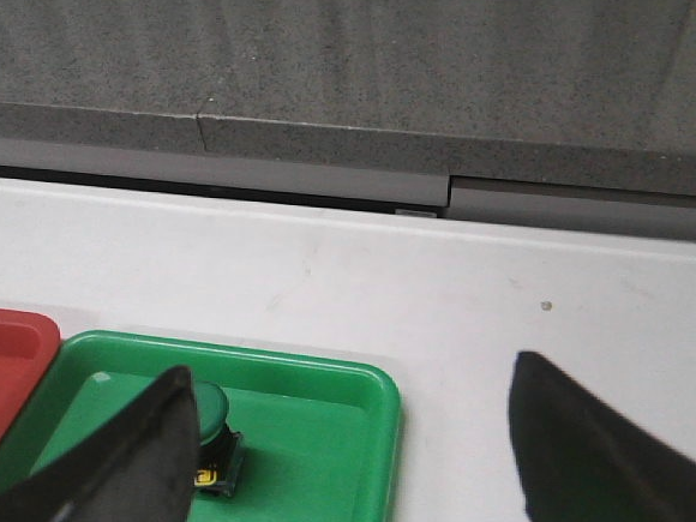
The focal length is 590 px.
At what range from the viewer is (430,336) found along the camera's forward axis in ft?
1.50

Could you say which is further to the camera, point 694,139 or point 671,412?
point 694,139

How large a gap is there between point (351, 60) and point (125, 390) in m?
0.36

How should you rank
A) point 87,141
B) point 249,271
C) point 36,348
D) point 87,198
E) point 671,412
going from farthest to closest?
point 87,198, point 87,141, point 249,271, point 36,348, point 671,412

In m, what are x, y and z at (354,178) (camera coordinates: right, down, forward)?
(0.006, -0.077, 0.549)

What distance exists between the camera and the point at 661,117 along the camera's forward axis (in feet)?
1.60

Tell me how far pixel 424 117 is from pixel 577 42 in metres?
0.21

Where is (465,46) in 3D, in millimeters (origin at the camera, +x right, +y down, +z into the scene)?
(118, -216, 590)

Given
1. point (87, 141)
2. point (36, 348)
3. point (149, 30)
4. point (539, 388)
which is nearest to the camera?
point (539, 388)

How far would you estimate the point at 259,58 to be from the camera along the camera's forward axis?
58.7cm

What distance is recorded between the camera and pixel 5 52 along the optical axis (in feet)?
2.02

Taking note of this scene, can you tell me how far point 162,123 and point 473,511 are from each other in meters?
0.40

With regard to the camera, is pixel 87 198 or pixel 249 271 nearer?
pixel 249 271

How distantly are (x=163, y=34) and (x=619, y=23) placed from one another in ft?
1.58

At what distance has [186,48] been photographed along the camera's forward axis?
23.90 inches

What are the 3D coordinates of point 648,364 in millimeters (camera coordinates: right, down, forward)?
(218, 75, 435)

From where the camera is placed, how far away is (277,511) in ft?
1.21

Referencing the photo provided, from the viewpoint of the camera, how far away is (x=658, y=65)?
0.55 m

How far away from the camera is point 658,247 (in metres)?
0.52

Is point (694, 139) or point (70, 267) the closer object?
point (694, 139)

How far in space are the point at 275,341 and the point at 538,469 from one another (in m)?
0.37

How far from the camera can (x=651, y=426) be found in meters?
0.40

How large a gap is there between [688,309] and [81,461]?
1.615ft
